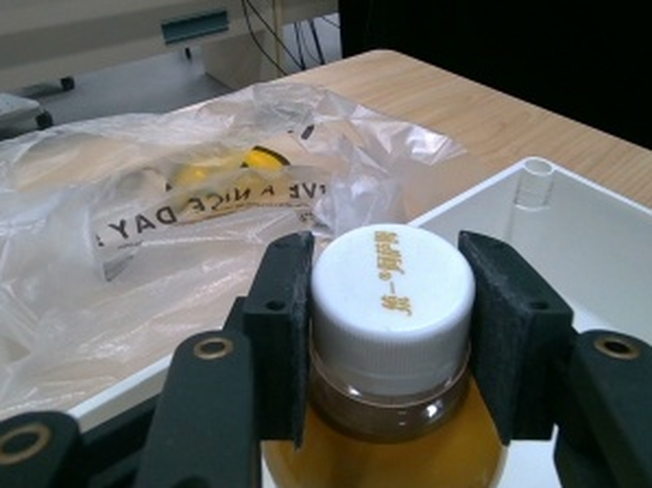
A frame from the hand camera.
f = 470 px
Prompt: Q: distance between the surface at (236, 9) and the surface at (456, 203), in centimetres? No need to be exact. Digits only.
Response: 146

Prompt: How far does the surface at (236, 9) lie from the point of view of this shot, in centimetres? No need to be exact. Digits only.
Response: 147

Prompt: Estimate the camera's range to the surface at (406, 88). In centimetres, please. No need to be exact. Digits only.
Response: 55

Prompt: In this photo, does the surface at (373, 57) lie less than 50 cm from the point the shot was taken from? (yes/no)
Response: No.

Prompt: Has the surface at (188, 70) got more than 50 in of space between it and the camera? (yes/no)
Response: Yes.

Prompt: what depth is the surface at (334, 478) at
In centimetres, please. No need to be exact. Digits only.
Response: 8

